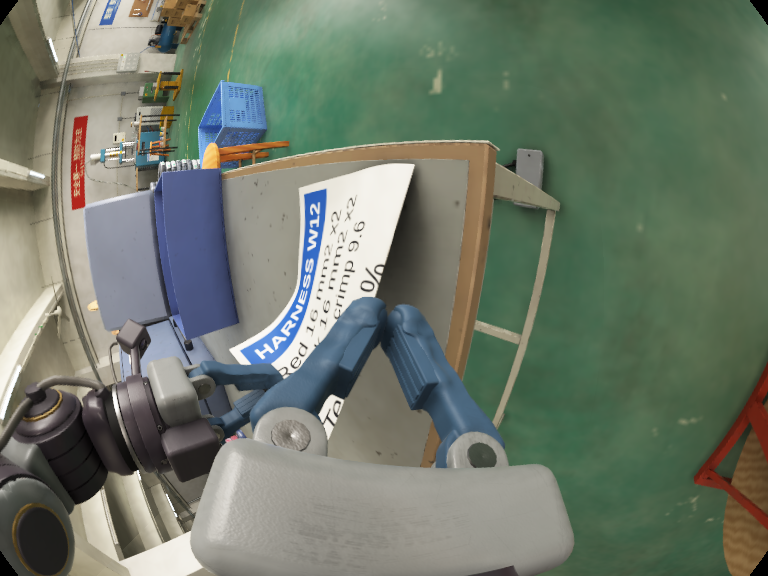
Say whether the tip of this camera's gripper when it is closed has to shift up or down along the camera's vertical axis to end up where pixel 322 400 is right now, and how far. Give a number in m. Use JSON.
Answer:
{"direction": "down", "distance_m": 0.019}

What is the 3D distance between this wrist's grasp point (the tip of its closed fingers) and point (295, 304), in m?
0.179

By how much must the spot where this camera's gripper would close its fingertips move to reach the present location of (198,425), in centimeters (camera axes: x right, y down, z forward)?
(-11.3, 7.0, 0.8)

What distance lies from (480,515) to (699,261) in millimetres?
993

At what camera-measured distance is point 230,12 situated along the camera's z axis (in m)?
1.797

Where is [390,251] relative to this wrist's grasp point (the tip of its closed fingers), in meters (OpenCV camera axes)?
(0.005, -0.043, 0.098)

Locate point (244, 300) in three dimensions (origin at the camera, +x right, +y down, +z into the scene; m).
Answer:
(-0.246, 0.022, 0.453)

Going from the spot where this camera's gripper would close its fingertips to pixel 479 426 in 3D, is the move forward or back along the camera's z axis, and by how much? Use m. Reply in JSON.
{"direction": "back", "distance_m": 0.048}

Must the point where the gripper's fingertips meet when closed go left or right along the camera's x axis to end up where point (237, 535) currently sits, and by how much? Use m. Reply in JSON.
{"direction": "left", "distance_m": 0.021}

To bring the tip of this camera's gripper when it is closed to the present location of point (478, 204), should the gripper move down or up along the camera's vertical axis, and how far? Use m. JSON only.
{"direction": "up", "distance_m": 0.067}

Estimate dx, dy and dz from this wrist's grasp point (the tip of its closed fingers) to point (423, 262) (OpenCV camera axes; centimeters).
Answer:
(2.9, -3.3, 8.1)

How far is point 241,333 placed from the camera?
510mm

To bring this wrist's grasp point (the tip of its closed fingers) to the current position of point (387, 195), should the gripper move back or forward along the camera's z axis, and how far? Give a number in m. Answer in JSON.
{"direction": "forward", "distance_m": 0.066}

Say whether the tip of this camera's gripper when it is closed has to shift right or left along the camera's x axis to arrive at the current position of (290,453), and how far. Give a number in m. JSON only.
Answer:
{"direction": "left", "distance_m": 0.016}

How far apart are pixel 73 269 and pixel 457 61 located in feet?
28.772

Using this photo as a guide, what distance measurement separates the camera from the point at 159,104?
458.6cm

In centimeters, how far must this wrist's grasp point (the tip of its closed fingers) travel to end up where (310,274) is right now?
16.1

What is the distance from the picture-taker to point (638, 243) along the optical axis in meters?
0.572

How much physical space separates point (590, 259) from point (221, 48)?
390.0 cm

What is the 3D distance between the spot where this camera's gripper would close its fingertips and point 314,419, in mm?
65
